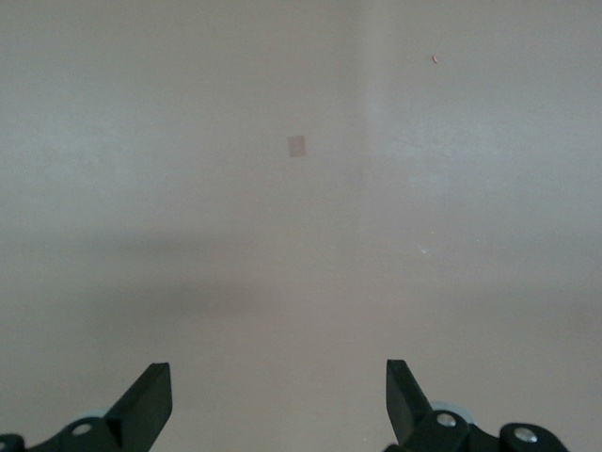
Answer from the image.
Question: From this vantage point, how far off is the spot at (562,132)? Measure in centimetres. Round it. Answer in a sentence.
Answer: Measured from the camera, the spot at (562,132) is 53 centimetres away.

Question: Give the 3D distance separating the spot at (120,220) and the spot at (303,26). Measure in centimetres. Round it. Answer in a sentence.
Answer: The direct distance between the spot at (120,220) and the spot at (303,26) works out to 39 centimetres.

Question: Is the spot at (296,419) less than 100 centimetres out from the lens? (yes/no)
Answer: yes

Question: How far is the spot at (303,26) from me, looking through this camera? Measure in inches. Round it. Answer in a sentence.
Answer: From the lens, the spot at (303,26) is about 20 inches away.

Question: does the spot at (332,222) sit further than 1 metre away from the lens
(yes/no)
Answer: no

